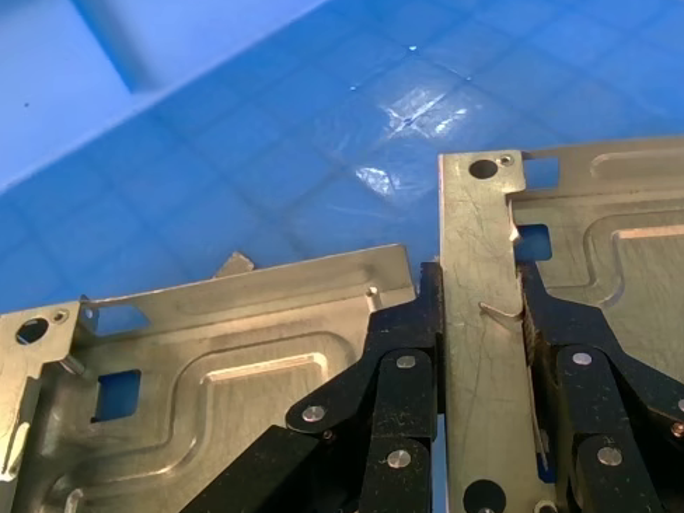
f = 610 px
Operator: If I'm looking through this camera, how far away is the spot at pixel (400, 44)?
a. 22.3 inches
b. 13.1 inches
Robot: b.
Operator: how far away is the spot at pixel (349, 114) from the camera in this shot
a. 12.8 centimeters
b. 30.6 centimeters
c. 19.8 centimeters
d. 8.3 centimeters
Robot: b.
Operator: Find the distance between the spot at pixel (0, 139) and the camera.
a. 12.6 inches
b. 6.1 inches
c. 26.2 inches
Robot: a.
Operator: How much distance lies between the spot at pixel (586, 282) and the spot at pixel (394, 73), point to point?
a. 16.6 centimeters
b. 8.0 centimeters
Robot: a.
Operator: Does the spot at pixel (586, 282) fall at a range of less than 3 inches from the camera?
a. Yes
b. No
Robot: b.
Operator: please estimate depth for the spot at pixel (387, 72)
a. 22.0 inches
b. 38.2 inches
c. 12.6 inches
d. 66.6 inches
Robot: c.
